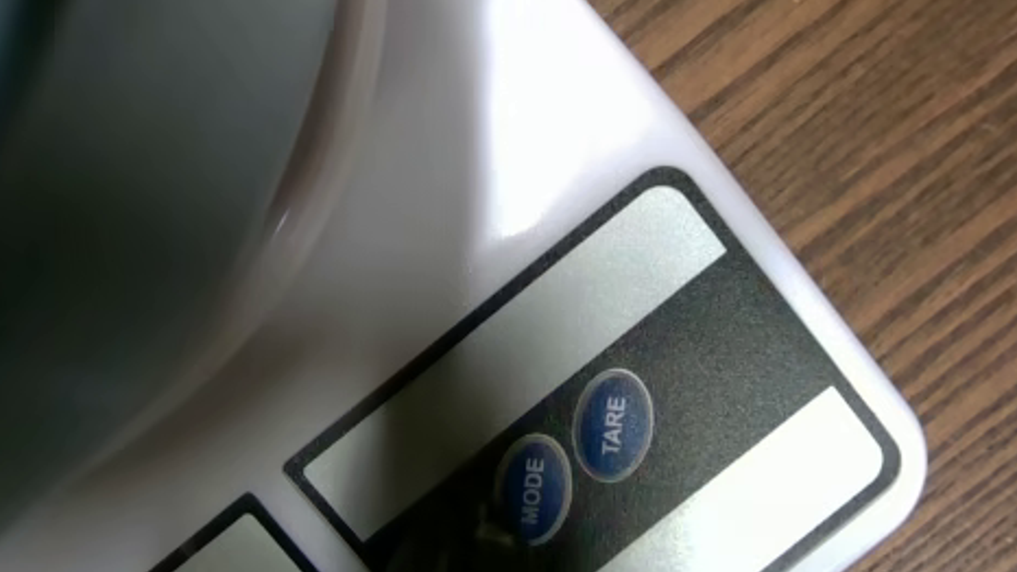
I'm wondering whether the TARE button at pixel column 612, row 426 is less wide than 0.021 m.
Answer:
Yes.
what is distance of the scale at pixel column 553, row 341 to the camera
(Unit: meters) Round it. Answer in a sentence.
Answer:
The scale at pixel column 553, row 341 sits about 0.10 m away.
